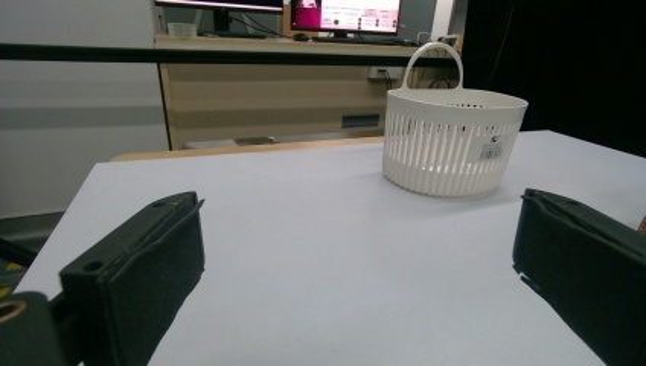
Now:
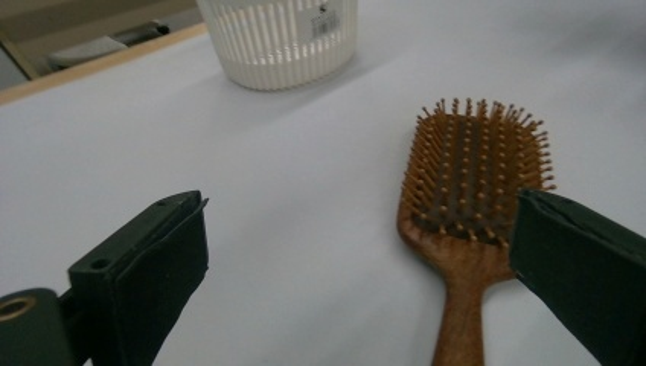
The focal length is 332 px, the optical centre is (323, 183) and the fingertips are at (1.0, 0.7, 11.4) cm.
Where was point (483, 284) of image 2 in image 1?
out of view
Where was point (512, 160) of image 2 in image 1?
out of view
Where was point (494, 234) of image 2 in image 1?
out of view
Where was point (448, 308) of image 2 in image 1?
out of view
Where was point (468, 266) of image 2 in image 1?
out of view
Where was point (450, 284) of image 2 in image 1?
out of view
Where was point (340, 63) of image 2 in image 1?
[490, 188]
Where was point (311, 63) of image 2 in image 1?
[469, 180]
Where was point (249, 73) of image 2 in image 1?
[412, 176]
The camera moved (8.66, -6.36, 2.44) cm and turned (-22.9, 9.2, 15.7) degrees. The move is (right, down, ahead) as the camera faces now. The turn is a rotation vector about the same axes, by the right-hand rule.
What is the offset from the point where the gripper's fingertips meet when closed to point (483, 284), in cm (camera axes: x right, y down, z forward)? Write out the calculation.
Same point in image 1: out of view, so can't triangulate
Depth by eye ≈ 16.5 cm
Right of the camera = (x − centre x) × depth / focal length = (483 − 323) × 16.5 / 332 = 8.0 cm
Down from the camera = (y − centre y) × depth / focal length = (284 − 183) × 16.5 / 332 = 5.0 cm
From the fingertips = (right, down, depth) − fingertips = (8.0, 5.0, 16.5) − (1.0, 0.7, 11.4) = (7.0, 4.3, 5.1) cm
If I closed now, would that point be between the fingertips? no
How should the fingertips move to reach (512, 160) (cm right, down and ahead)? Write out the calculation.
Same point in image 1: out of view, so can't triangulate
Depth by eye ≈ 21.4 cm
Right of the camera = (x − centre x) × depth / focal length = (512 − 323) × 21.4 / 332 = 12.2 cm
Down from the camera = (y − centre y) × depth / focal length = (160 − 183) × 21.4 / 332 = -1.5 cm
From the fingertips = (right, down, depth) − fingertips = (12.2, -1.5, 21.4) − (1.0, 0.7, 11.4) = (11.2, -2.2, 10.0) cm
If I closed now, would that point be between the fingertips? no
